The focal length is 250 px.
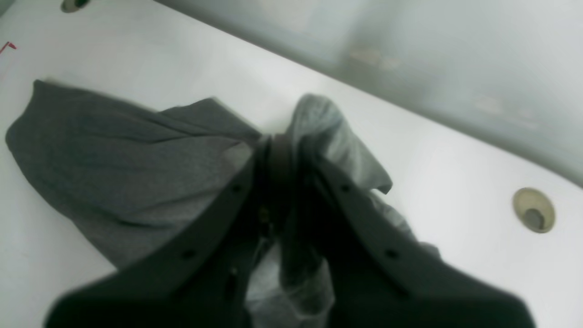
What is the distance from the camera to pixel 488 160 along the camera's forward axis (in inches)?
15.03

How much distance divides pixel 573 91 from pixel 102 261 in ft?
2.099

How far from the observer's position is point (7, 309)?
0.292m

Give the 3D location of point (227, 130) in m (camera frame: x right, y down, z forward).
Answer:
(-0.099, -0.052, 0.381)

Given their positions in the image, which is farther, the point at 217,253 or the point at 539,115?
the point at 539,115

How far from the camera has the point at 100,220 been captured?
0.312 metres

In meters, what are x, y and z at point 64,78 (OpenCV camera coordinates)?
(-0.382, -0.144, 0.413)

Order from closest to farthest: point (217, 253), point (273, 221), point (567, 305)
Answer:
point (217, 253), point (273, 221), point (567, 305)

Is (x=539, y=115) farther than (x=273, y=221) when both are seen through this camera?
Yes

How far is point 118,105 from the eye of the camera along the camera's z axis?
15.32 inches

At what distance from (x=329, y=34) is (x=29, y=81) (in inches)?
19.94

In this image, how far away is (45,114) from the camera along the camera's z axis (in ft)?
1.255

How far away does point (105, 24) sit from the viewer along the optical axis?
1.492 feet

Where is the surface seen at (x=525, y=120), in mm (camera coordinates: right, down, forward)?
(358, -67, 378)

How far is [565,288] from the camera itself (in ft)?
1.041

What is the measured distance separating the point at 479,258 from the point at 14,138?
689mm

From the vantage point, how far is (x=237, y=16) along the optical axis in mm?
471

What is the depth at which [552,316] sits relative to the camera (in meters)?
0.306

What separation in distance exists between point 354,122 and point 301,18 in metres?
0.197

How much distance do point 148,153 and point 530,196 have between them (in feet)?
1.811

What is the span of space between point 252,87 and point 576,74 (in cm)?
43.5

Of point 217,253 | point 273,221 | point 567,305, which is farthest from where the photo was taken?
point 567,305
